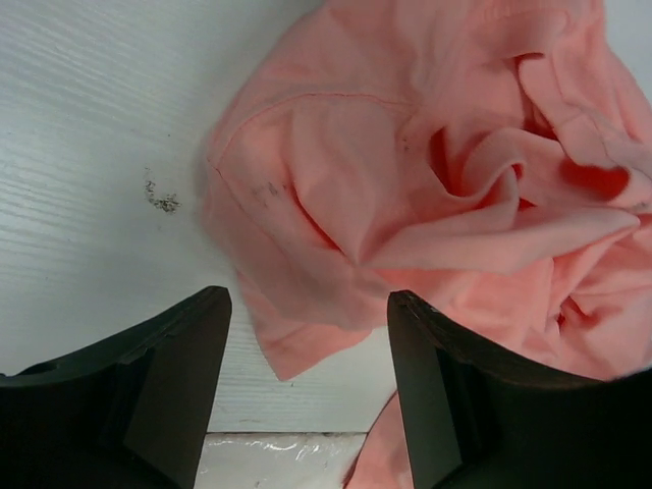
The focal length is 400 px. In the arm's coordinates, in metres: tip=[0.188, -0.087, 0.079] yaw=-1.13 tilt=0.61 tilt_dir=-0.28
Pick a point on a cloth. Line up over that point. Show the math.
Cloth: at (449, 152)
Where the gripper would land: (257, 232)
Gap right in the image ≈ 0.104 m
Gap up in the image ≈ 0.036 m
Image right, in the arm's axes = (cos(yaw), sin(yaw)) = (cos(-1.13), sin(-1.13)) = (0.427, -0.904)
Image up, in the arm's axes = (-sin(yaw), cos(yaw)) = (0.904, 0.427)
Move = gap right · image right + gap up · image up = 0.104 · (0.427, -0.904) + 0.036 · (0.904, 0.427) = (0.077, -0.079) m
Target = tip + move = (0.188, -0.087) + (0.077, -0.079) = (0.265, -0.166) m
Distance to move = √(0.077² + (-0.079)²) = 0.110 m
Lined up before the move (within 0.02 m)? 0.110 ≥ 0.02, so no
